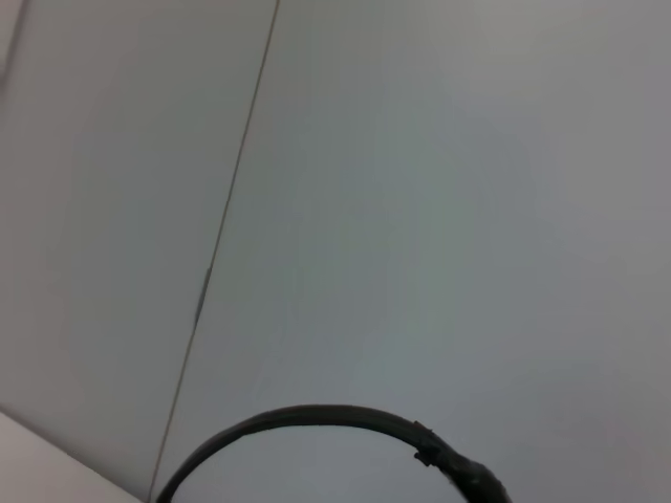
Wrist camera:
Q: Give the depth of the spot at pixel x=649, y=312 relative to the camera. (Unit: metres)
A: It's roughly 0.368 m from the lens.
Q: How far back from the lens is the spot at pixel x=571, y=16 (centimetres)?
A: Somewhere near 41.7 cm.
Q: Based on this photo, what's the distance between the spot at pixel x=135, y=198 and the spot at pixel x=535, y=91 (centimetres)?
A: Straight line: 37.3 cm.
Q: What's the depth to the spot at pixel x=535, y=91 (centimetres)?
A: It's roughly 42.1 cm from the lens.
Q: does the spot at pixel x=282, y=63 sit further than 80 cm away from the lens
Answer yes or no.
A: no
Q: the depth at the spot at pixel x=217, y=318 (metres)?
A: It's roughly 0.533 m from the lens.
